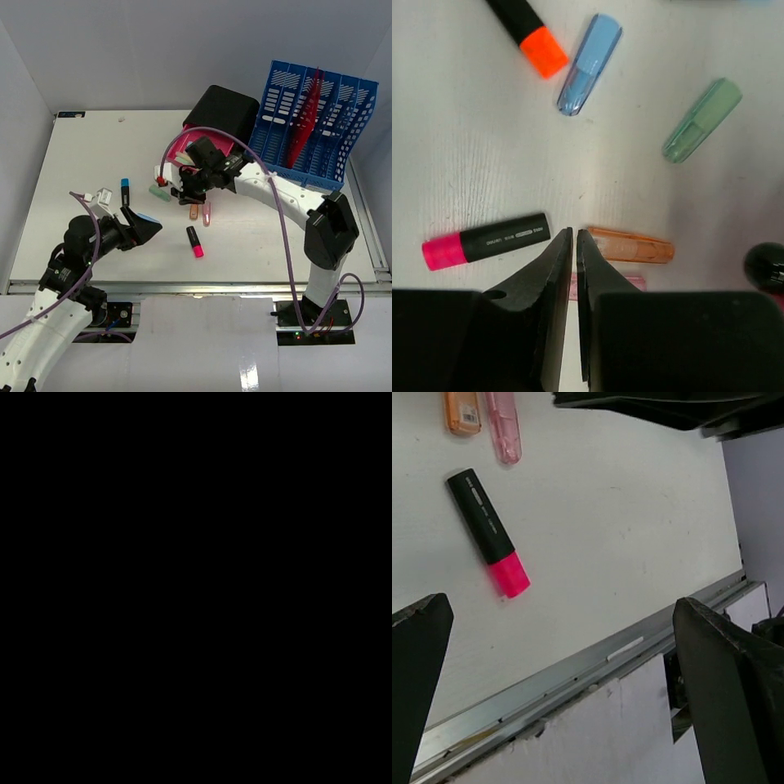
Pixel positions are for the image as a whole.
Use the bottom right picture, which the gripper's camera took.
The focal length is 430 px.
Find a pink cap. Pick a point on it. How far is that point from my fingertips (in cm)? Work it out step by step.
Where the fingertips would meet: pixel (560, 604), depth ≈ 14.9 cm
Pink cap: pixel (500, 396), depth ≈ 35.5 cm
Ahead = object depth - fingertip depth = 35.5 - 14.9 = 20.6 cm
Right of the fingertips ≈ -5.7 cm
Down from the fingertips ≈ -15.0 cm
Distance = √(ahead² + right² + down²) = √(20.6² + (-5.7)² + (-15.0)²) = 26.1 cm
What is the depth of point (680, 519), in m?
0.598
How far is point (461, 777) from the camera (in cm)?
30.6
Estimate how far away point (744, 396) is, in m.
0.161
